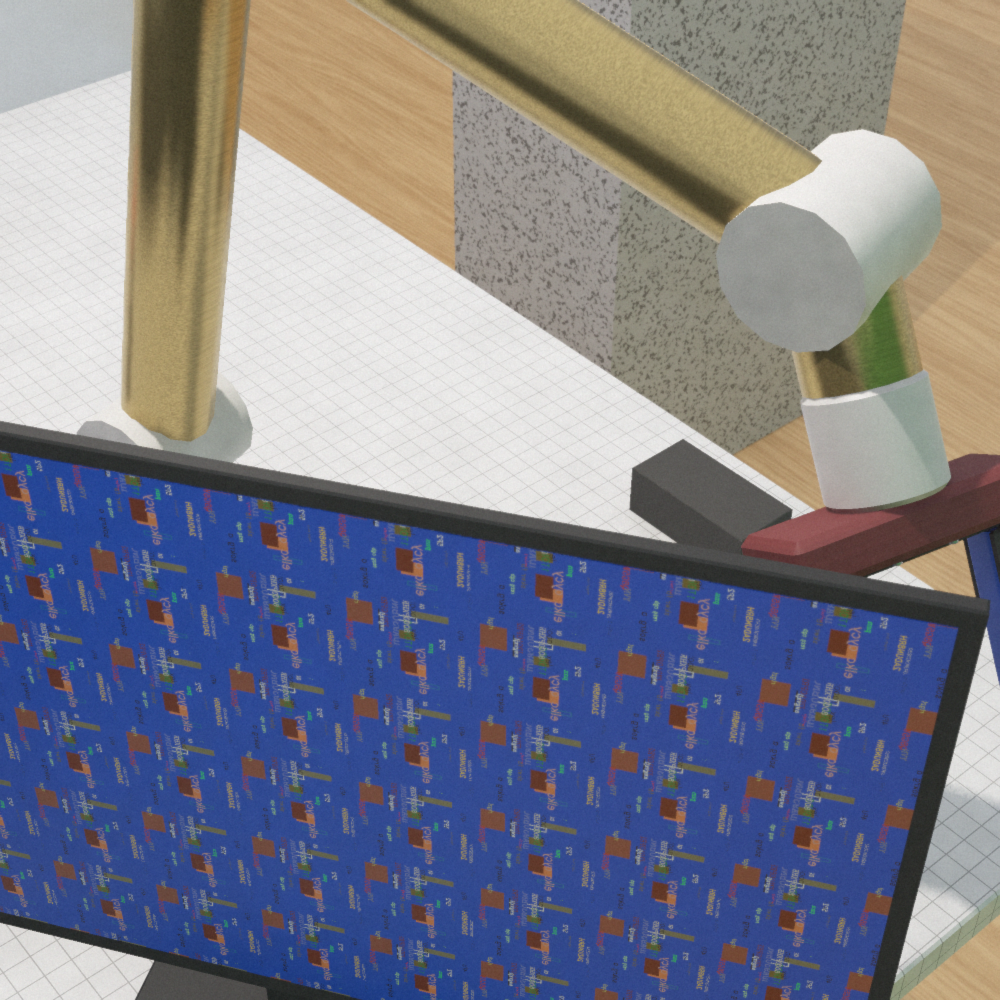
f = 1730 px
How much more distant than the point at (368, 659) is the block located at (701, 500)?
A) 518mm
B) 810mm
A
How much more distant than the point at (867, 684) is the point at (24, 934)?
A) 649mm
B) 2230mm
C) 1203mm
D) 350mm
D
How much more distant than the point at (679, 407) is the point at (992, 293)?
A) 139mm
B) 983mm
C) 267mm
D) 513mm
D
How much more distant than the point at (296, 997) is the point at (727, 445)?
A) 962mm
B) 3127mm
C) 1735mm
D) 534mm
C
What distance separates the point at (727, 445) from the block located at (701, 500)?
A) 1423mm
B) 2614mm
A
